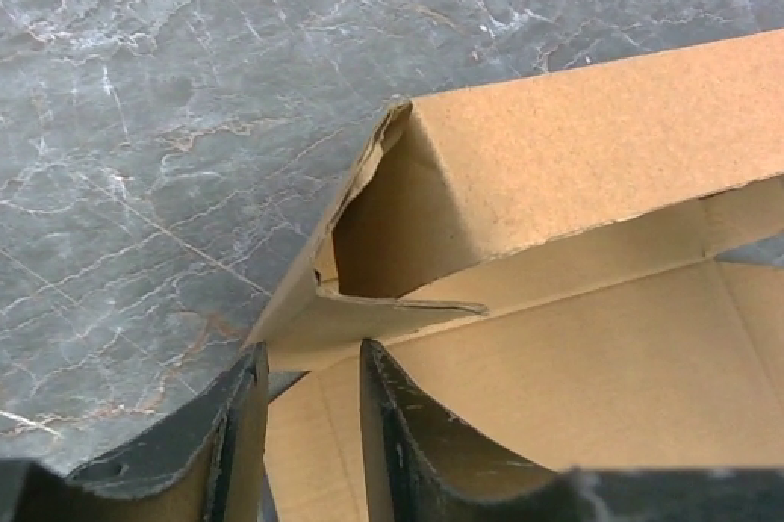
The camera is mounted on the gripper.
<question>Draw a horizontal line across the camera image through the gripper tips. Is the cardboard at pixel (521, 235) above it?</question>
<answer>yes</answer>
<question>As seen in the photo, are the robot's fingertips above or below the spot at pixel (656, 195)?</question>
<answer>below</answer>
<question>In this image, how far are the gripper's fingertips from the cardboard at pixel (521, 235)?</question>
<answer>7.4 centimeters</answer>
